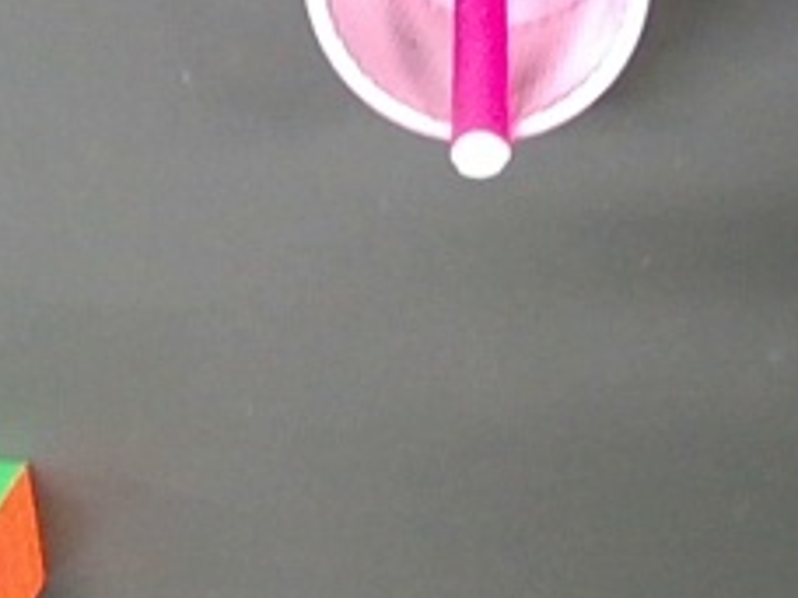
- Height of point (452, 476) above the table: 0.0 in.
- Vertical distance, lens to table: 17.4 in.
